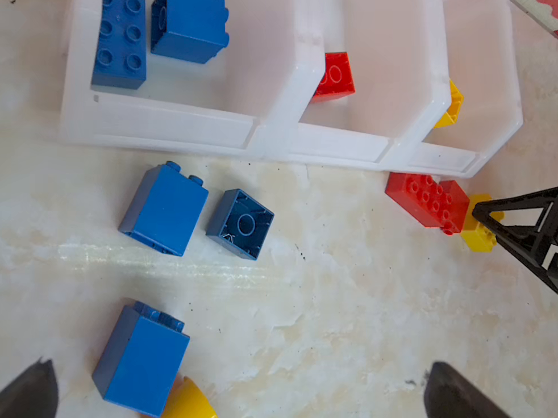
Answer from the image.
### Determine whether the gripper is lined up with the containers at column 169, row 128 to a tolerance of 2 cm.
No

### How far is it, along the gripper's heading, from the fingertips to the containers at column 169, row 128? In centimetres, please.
About 12.9 cm

